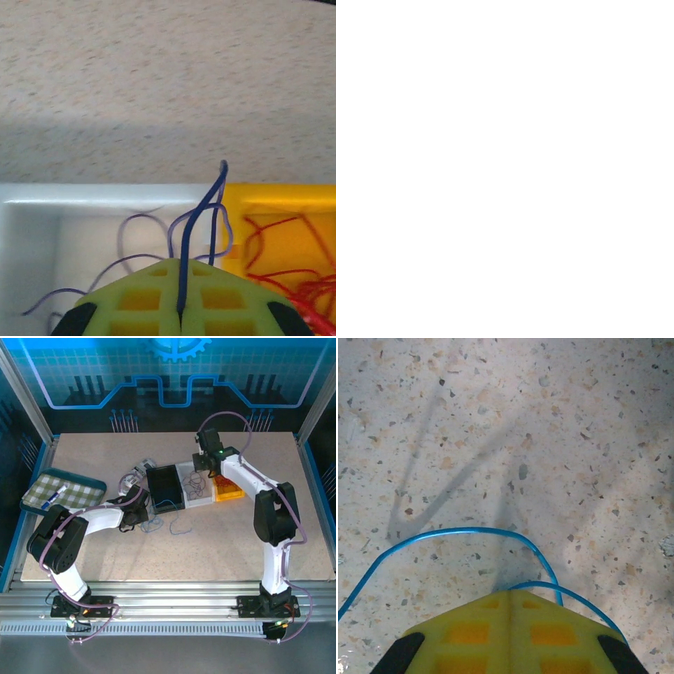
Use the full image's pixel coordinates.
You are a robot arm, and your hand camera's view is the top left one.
<question>Distance of the white bin located at <14, 210> from the lens? A rough figure will do. Write numbers in words.</question>
<answer>One hundred forty-five millimetres.</answer>
<question>depth from camera for the point at <274, 53>
A rough figure will do. Write numbers in words.</question>
<answer>Two hundred fifty-eight millimetres.</answer>
<question>Report the depth value at the point at <62, 60>. A rough figure will do. Write numbers in words.</question>
<answer>Two hundred fifty-four millimetres.</answer>
